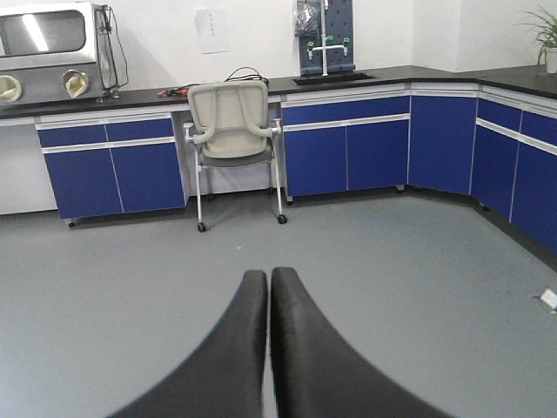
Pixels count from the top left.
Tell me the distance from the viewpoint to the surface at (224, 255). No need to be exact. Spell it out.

two hundred nineteen centimetres

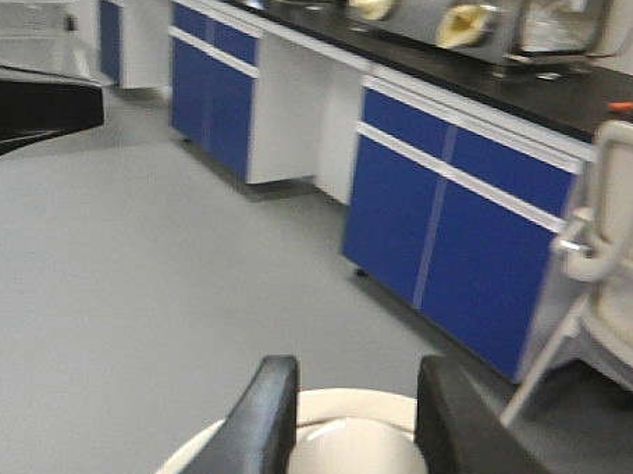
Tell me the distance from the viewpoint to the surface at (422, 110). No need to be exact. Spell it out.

one hundred eighty-two centimetres

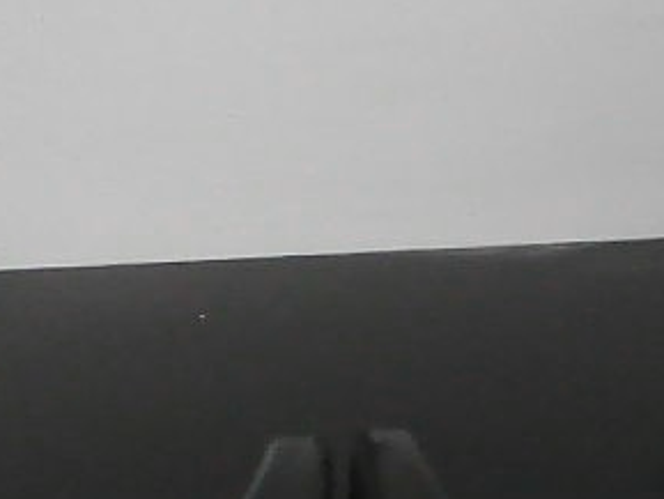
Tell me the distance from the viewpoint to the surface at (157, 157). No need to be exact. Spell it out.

eighty-seven centimetres

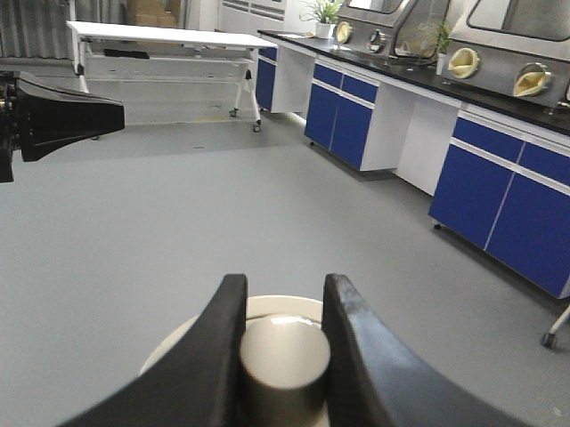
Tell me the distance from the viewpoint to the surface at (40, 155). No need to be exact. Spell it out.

thirty-one centimetres

